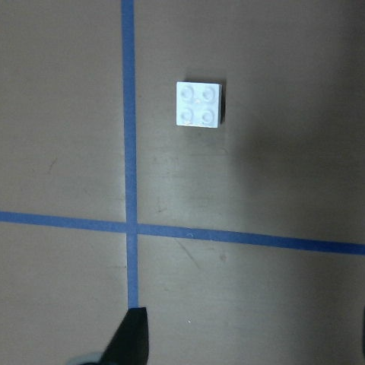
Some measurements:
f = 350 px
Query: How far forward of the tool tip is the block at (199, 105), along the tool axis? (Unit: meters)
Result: 0.117 m
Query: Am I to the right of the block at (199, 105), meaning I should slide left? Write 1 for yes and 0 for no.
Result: 1
